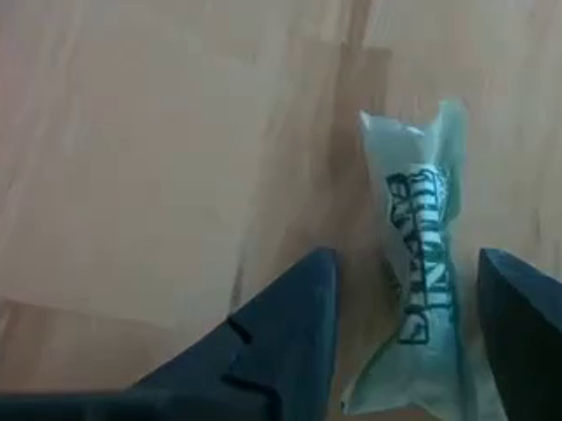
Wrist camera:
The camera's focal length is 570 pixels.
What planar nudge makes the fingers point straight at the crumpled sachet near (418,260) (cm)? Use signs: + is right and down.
-0.2, -1.2
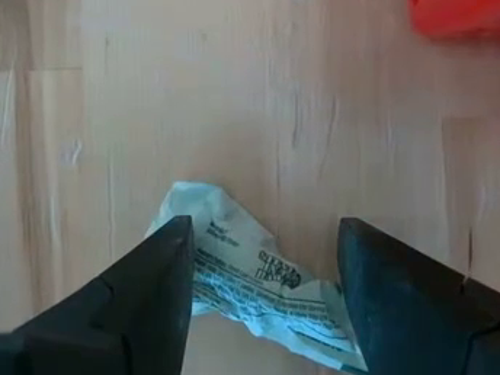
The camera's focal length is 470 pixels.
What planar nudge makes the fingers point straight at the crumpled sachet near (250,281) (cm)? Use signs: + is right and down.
-0.4, 0.7
